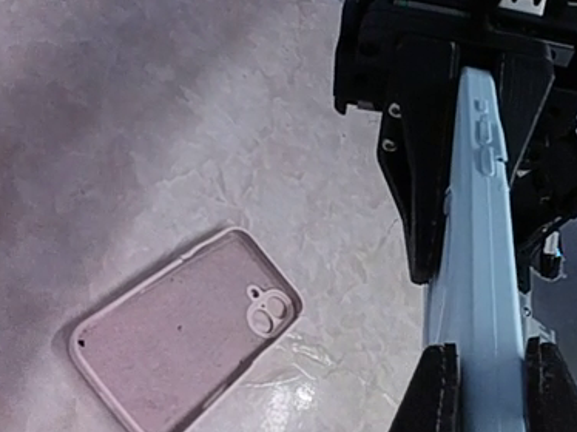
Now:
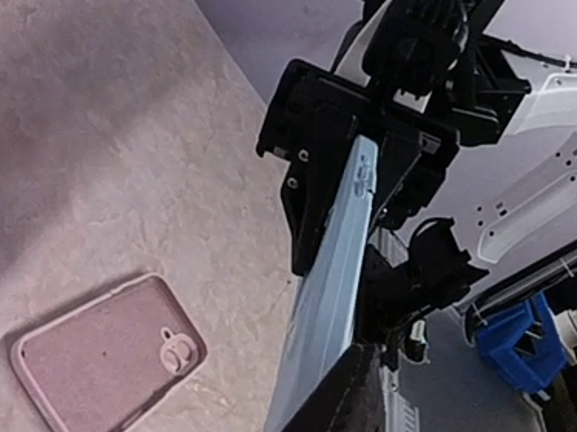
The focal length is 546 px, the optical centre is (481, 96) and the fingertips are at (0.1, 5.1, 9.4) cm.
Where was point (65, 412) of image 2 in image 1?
[134, 401]
